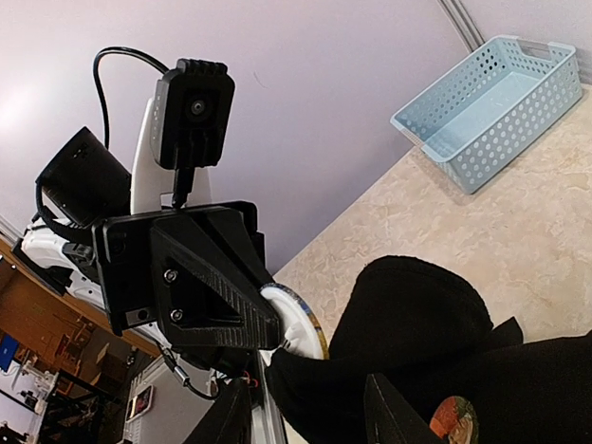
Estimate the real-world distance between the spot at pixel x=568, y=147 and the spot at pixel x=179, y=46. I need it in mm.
625 mm.
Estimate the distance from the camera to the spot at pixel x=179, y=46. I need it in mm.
476 mm.
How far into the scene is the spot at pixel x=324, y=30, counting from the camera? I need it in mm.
512 mm.
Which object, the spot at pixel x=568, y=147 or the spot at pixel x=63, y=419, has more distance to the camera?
The spot at pixel x=63, y=419.
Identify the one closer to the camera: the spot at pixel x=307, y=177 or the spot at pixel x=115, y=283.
The spot at pixel x=115, y=283.
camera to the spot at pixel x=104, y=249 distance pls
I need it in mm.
132 mm.
